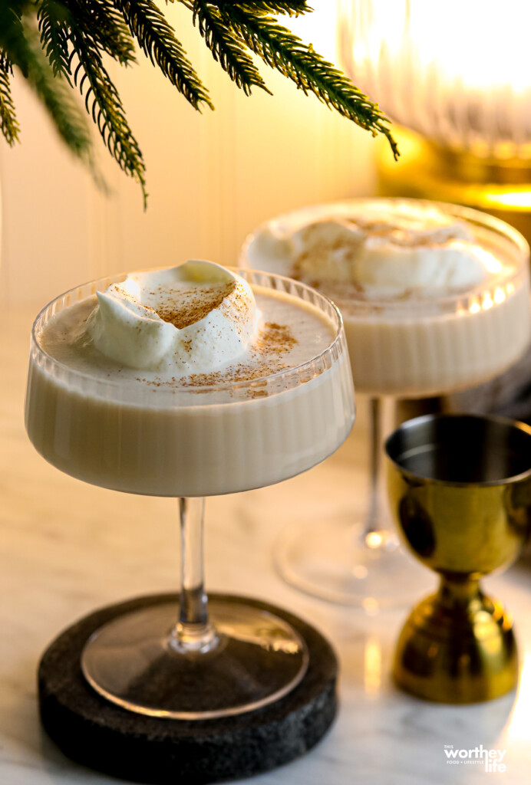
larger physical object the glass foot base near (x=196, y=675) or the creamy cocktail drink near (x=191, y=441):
The creamy cocktail drink
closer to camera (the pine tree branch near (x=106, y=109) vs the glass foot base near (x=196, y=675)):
The pine tree branch
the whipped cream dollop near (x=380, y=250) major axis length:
9.5 cm
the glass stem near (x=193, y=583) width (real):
0.8 cm
